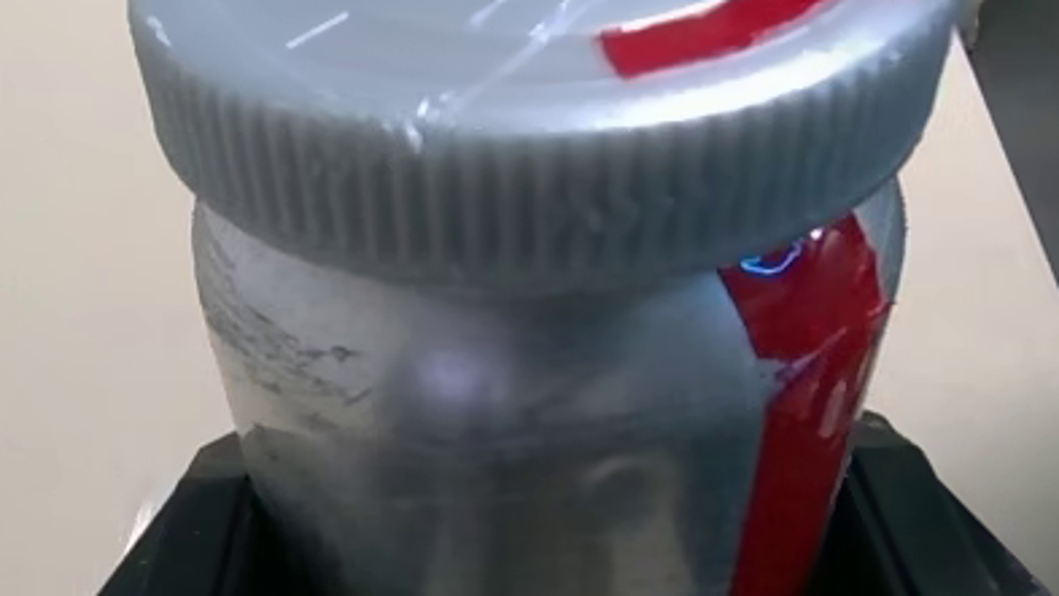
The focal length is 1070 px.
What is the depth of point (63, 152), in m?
0.423
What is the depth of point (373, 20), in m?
0.071
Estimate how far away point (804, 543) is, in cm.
9.8
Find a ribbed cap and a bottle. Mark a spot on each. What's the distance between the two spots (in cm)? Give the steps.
Ribbed cap: at (586, 41), depth ≈ 6.6 cm
Bottle: at (540, 95), depth ≈ 6.3 cm
Offset across the image ≈ 0.5 cm
Depth offset = 6.6 - 6.3 = 0.3 cm
Distance = √(offset across the image² + depth offset²) = √(0.5² + 0.3²) = 0.6 cm
